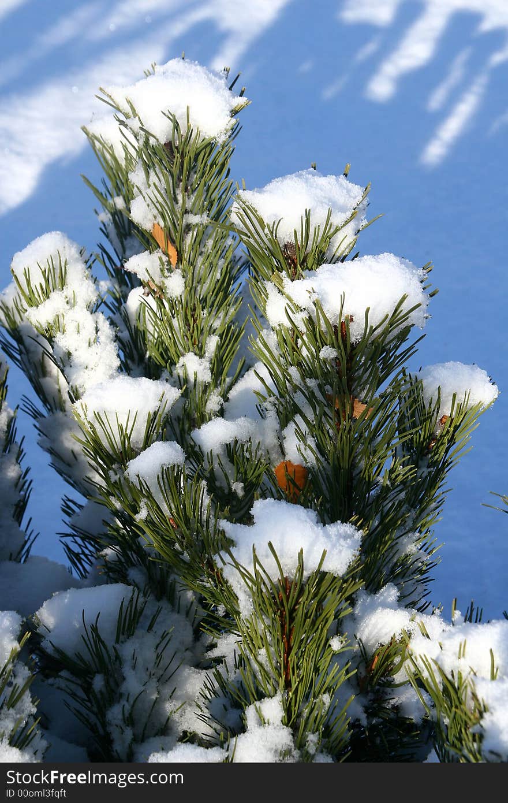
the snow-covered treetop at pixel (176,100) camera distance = 0.677 m
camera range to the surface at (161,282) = 0.694 m
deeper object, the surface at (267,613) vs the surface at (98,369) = the surface at (98,369)
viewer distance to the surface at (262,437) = 0.630 m
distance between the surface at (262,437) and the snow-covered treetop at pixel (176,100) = 0.219 m
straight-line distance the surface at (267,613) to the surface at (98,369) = 0.232 m
